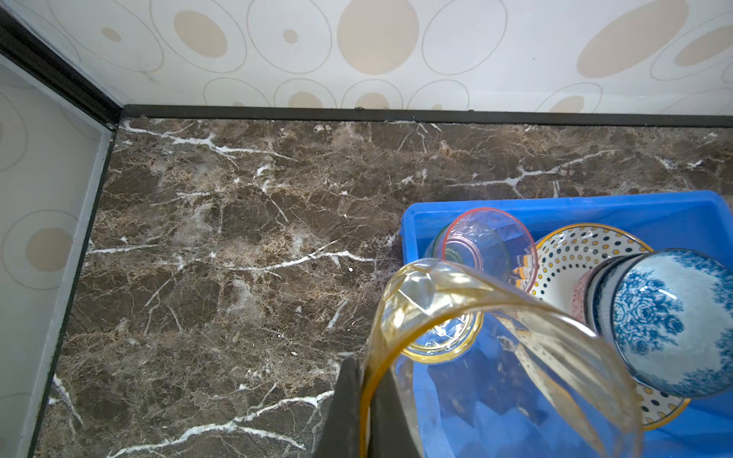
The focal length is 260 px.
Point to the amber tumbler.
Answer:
[456,293]

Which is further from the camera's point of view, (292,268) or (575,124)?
(575,124)

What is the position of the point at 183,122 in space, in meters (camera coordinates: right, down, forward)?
(-0.279, -0.154, 0.399)

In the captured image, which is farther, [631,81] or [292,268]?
[631,81]

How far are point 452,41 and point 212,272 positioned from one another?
1.414ft

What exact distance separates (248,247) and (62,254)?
0.927ft

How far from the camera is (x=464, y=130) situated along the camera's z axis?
1.350 feet

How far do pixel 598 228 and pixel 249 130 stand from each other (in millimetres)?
493

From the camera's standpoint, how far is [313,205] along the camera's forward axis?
373 millimetres

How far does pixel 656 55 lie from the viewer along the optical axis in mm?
362

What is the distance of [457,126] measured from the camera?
413 mm

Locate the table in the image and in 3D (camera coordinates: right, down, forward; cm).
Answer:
(238,278), at (-16.7, 6.2, 34.5)

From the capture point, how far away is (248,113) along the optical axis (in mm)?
419

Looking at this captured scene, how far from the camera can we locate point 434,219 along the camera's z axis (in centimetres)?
29.0

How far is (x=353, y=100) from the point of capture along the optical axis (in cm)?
42.4

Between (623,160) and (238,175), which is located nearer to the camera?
(238,175)

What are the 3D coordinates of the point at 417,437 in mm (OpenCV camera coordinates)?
(23, 82, 108)

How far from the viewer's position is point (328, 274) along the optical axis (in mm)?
349

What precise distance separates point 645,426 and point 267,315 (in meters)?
0.426
